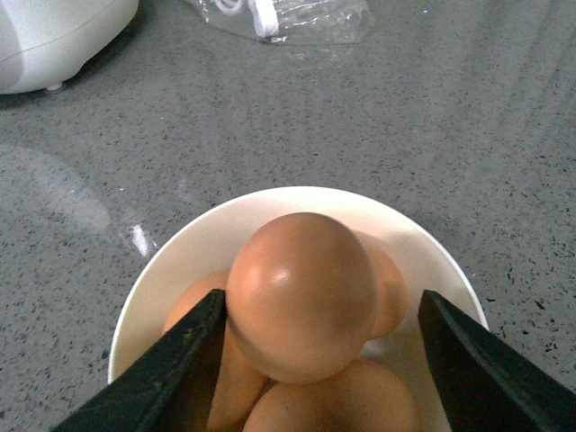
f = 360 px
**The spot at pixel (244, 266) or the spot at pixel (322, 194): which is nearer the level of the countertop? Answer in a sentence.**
Of the spot at pixel (244, 266) and the spot at pixel (322, 194), the spot at pixel (322, 194) is lower.

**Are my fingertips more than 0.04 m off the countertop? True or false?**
true

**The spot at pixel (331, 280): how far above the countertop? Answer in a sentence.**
Relative to the countertop, the height of the spot at pixel (331, 280) is 0.074 m.

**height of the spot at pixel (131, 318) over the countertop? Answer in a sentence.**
The spot at pixel (131, 318) is 0.043 m above the countertop.

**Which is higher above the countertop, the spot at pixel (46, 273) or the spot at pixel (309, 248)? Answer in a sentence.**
Of the spot at pixel (46, 273) and the spot at pixel (309, 248), the spot at pixel (309, 248) is higher.

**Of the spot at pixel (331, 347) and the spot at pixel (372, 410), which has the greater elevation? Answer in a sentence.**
The one that's higher is the spot at pixel (331, 347).

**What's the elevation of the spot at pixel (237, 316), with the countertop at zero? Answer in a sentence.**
Relative to the countertop, the height of the spot at pixel (237, 316) is 0.067 m.

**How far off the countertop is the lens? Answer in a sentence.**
The camera is 0.153 m above the countertop.

